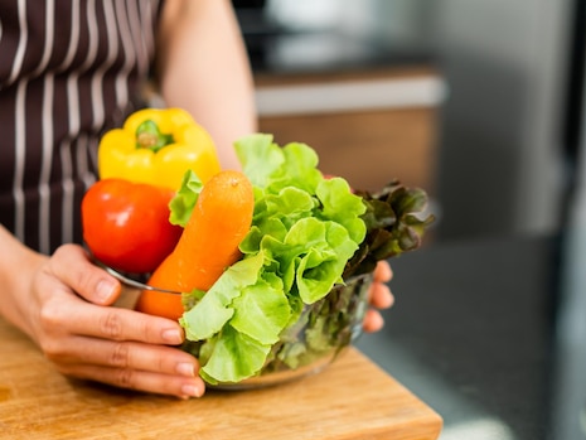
What would the yellow bell pepper at x=158, y=149 measure tip to tip, in centimeters? 8.8cm
Tell me how wide the red tomato is. Measure in centimeters. 7.2cm
how far is the yellow bell pepper at x=158, y=149 from the red tomato at x=129, y=225 in real life
Measure in centimeters. 9.8cm
